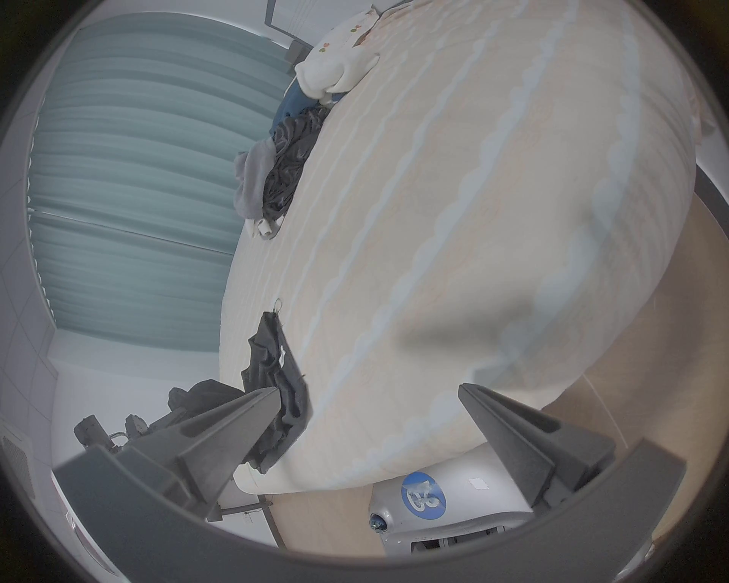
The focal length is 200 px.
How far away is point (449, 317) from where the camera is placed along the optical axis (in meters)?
0.111

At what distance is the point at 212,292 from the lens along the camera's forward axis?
1.747 metres

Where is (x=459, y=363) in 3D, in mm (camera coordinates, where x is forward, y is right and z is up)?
(102, 54, -41)

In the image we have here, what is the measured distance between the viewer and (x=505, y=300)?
89 millimetres

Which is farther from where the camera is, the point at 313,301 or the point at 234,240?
the point at 234,240

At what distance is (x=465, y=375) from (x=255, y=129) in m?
1.746

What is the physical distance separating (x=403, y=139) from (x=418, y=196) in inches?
3.11

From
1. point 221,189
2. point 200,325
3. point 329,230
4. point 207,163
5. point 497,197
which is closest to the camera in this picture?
point 497,197

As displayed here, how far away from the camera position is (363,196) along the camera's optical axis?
0.195m

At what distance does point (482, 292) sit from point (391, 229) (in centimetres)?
8.9

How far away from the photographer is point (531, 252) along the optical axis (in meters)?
0.081

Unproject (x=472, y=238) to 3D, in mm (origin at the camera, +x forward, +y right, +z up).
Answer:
(106, 64, 32)

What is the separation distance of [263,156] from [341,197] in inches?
10.49

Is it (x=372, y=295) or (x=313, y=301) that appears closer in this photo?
(x=372, y=295)

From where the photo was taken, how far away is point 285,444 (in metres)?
0.239

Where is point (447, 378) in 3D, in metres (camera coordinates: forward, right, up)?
(0.106, 0.049, -0.051)

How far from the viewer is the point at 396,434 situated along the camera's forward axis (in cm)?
12.4

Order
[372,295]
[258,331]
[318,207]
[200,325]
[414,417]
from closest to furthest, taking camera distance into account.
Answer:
1. [414,417]
2. [372,295]
3. [318,207]
4. [258,331]
5. [200,325]

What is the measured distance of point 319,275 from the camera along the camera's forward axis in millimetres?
236

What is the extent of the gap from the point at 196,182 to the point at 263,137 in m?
0.614

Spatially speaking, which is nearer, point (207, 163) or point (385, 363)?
point (385, 363)

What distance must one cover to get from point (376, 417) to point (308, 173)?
416mm

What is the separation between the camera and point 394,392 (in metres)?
0.131
